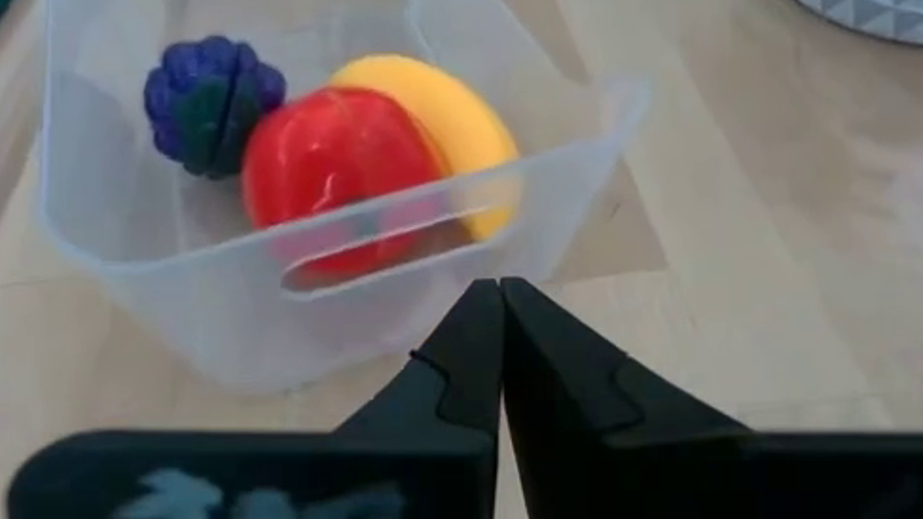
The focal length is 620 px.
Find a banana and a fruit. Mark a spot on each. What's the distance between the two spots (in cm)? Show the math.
Banana: at (453, 112), depth ≈ 19.9 cm
Fruit: at (213, 88), depth ≈ 19.6 cm
Gap across the image ≈ 7.7 cm
Depth gap = 19.9 - 19.6 = 0.3 cm
Straight-line distance = √(gap across the image² + depth gap²) = √(7.7² + 0.3²) = 7.7 cm
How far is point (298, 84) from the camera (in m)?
0.270
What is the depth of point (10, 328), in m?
0.193
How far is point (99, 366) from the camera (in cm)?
18.5
